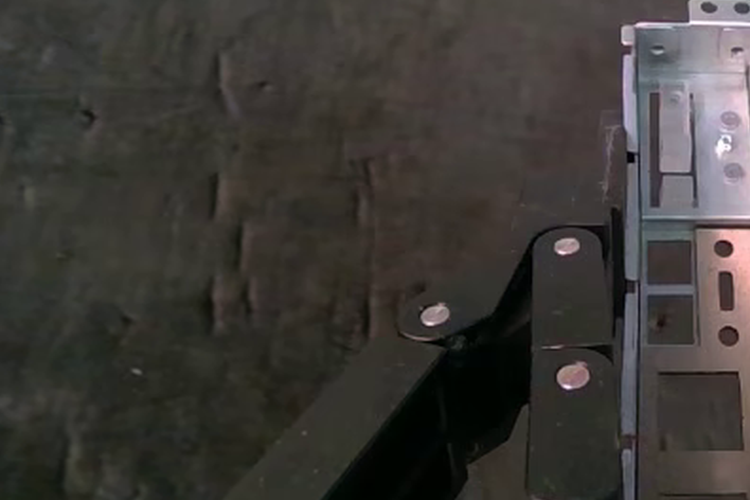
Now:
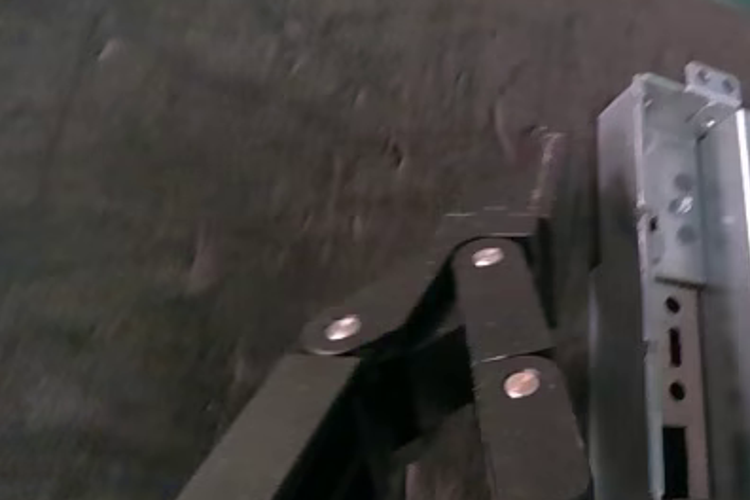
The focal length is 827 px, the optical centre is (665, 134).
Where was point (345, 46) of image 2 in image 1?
[31, 0]
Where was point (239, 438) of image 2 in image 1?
on the gripper
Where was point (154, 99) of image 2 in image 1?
out of view
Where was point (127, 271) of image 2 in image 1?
out of view
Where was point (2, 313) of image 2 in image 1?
out of view
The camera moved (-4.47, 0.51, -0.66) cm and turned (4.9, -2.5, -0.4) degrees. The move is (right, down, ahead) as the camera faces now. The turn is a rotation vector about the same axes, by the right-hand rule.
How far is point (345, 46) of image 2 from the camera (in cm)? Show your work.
In image 1: (31, 0)
Lens distortion: too large to triangulate
Depth by eye ≈ 15.8 cm
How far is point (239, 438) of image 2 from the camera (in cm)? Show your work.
In image 1: it moves with the camera, so can't triangulate
Depth by eye ≈ 8.6 cm
